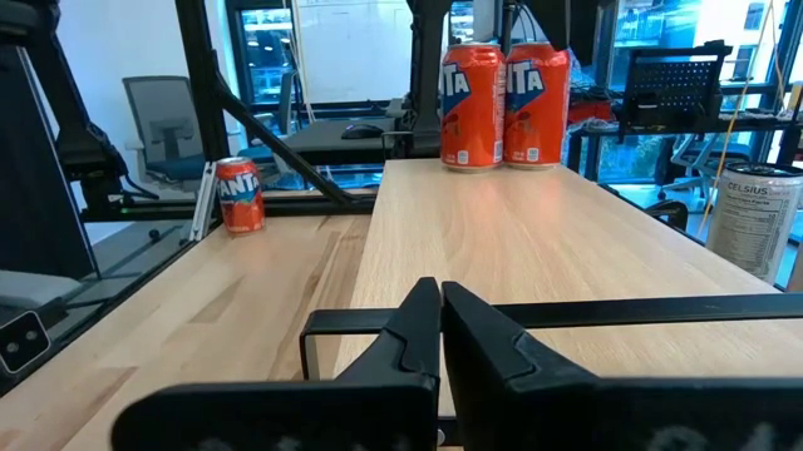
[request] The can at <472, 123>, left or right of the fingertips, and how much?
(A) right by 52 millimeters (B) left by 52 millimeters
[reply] (A)
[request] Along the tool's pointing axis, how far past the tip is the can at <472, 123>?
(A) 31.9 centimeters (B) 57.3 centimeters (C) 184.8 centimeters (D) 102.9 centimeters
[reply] (A)
